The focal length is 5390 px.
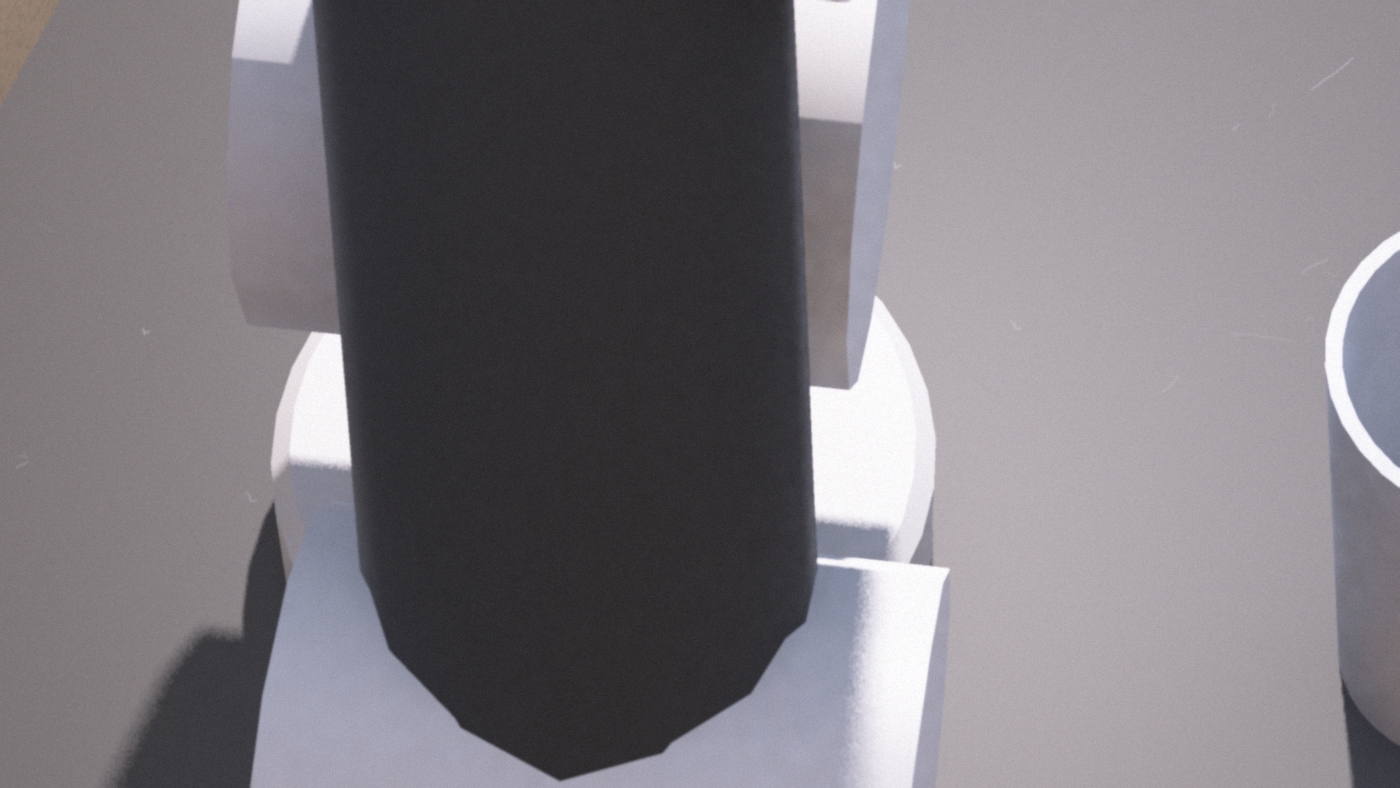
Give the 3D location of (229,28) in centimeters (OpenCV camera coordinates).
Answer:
(-10.2, -7.9, 117.1)

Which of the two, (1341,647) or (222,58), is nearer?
(1341,647)

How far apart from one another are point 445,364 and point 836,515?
20.9 cm

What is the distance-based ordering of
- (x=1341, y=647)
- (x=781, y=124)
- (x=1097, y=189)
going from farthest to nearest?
(x=1097, y=189) → (x=1341, y=647) → (x=781, y=124)

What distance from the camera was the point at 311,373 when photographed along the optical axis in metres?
1.08

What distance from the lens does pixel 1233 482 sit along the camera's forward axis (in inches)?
43.42

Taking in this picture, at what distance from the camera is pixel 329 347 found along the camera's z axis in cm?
108.3

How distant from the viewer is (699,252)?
85.7 cm

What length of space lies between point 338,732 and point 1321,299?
12.19 inches

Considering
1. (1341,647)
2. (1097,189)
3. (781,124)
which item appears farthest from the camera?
(1097,189)

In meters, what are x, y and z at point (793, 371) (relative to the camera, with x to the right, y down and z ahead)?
(0.015, -0.004, 0.885)

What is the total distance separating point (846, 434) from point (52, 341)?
17.5cm

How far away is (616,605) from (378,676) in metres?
0.05

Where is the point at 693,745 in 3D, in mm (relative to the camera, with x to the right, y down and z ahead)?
(-1, 58, 890)

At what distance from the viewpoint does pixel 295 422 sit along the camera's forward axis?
1.07 meters

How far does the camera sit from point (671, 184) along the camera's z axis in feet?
2.79

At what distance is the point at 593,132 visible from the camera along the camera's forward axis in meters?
0.84

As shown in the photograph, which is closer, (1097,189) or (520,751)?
(520,751)

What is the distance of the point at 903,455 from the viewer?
106.6cm

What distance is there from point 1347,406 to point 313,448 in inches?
8.34

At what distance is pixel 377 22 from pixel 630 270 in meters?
0.06

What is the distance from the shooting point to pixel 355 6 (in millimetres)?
847

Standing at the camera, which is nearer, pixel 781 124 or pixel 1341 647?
pixel 781 124
